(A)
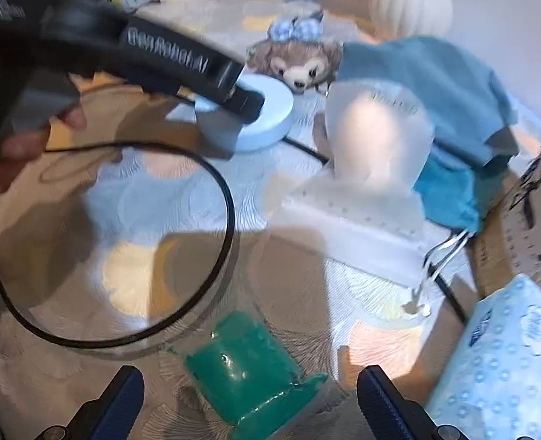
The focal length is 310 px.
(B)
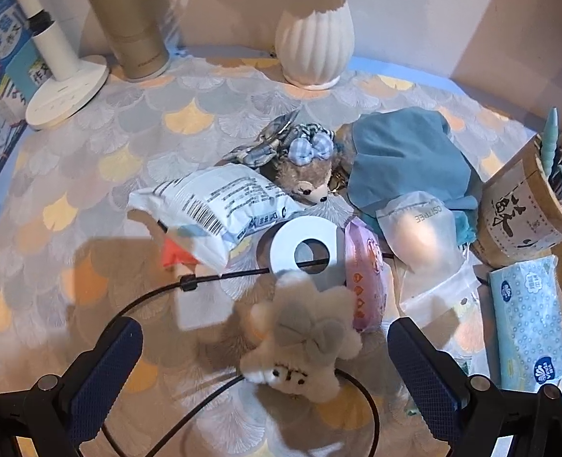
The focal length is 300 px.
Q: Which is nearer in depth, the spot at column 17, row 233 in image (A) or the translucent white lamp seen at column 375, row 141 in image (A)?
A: the translucent white lamp seen at column 375, row 141 in image (A)
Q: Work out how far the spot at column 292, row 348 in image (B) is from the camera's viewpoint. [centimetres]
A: 18.8 centimeters
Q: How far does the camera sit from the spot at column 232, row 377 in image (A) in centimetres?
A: 11.2 centimeters
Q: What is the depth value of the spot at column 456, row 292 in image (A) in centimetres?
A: 14.7 centimeters
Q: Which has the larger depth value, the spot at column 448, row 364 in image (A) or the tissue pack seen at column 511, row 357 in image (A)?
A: the spot at column 448, row 364 in image (A)
